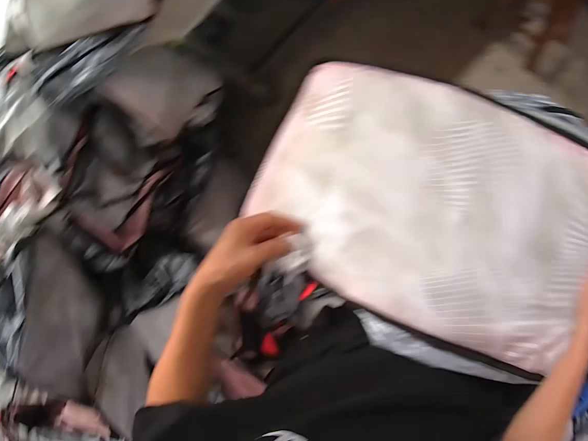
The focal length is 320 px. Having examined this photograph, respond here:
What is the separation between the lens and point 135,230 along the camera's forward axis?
817mm

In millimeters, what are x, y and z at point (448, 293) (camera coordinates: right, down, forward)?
(190, 93, 354)

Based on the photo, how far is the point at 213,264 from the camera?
1.277ft

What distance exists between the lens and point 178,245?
905 mm

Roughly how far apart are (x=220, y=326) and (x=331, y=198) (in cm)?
76.9

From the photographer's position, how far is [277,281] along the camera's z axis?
3.531 feet

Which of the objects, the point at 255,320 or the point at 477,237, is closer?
the point at 477,237

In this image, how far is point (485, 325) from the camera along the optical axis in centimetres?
34.0

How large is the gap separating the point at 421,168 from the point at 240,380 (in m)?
0.867

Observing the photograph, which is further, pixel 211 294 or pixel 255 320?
pixel 255 320

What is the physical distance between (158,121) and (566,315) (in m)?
0.873

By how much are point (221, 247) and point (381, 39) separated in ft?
3.381

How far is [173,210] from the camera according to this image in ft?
3.098

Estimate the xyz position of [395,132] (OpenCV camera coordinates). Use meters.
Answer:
(0.134, -0.120, 0.402)

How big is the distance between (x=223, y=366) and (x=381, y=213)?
32.89 inches

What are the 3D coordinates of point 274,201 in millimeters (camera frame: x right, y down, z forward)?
(-30, -28, 478)

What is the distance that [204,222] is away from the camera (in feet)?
3.150

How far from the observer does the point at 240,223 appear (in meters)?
0.423

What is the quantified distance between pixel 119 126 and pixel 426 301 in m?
0.817

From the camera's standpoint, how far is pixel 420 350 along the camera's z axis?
0.366 m
